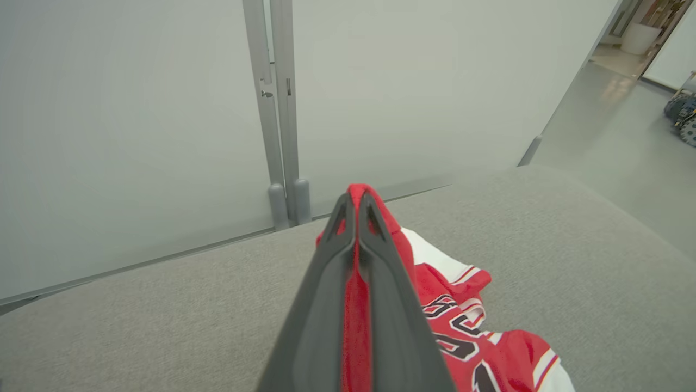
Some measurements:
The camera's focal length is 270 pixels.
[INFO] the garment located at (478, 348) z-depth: 25.8 centimetres
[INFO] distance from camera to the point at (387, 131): 70.3 centimetres
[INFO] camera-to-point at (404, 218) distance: 45.1 centimetres
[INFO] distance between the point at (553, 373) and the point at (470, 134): 70.3 centimetres
